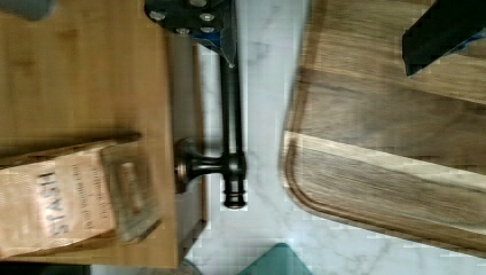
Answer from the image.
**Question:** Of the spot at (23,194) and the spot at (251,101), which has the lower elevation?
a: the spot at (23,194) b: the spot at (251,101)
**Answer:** b

